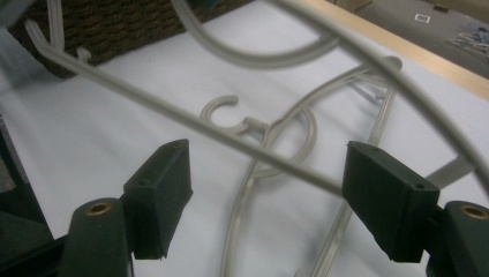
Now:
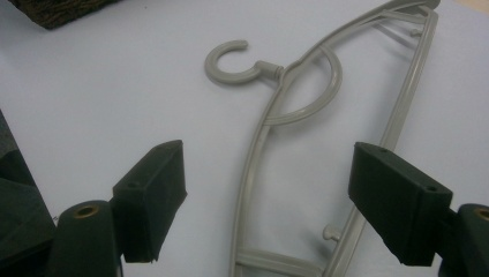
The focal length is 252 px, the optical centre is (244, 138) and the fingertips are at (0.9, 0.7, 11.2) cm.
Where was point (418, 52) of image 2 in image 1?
[383, 107]
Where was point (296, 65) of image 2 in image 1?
[280, 121]
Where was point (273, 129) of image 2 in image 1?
[257, 181]
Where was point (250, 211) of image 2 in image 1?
[236, 254]
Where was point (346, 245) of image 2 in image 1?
out of view
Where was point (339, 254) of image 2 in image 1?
out of view
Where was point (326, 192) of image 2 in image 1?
[300, 238]
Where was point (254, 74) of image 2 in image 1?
[243, 128]
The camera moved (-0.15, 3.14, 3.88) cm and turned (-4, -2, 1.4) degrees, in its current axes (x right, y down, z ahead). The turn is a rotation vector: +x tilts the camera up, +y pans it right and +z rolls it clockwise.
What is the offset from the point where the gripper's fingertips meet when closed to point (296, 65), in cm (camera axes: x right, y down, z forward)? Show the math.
Match in image 1: (280, 121)
Lens distortion: small
With the camera's turn undone = (280, 121) rotated by (4, 2, -1.4) degrees = (289, 102)
Parallax in y = 102 - 65 = 37 px
Pixels from centre = 102 - 138 = -36 px
Depth = (focal length * move down - pixels from centre * move ahead) / parallax = (252 * 3.14 - (-36) * 3.88) / 37 = (791.28 - (-139.68)) / 37 = 930.96 / 37 = 25.2 cm
Right of the camera = (x - centre x) * depth / focal length = (296 - 244) * 25.2 / 252 = 5.2 cm
Down from the camera = (y - centre y) * depth / focal length = (65 - 138) * 25.2 / 252 = -7.3 cm
Offset = (right, down, depth) - fingertips = (5.2, -7.3, 25.2) - (0.9, 0.7, 11.2) = (4.3, -8.0, 14.0) cm
Between the fingers? no
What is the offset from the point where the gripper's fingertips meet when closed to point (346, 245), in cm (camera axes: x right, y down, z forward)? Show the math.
Match in image 1: out of view, so can't triangulate
Depth: about 15.7 cm
Right of the camera = (x - centre x) * depth / focal length = (346 - 244) * 15.7 / 252 = 6.4 cm
Down from the camera = (y - centre y) * depth / focal length = (245 - 138) * 15.7 / 252 = 6.7 cm
Offset = (right, down, depth) - fingertips = (6.4, 6.7, 15.7) - (0.9, 0.7, 11.2) = (5.5, 6.0, 4.5) cm
Between the fingers? no
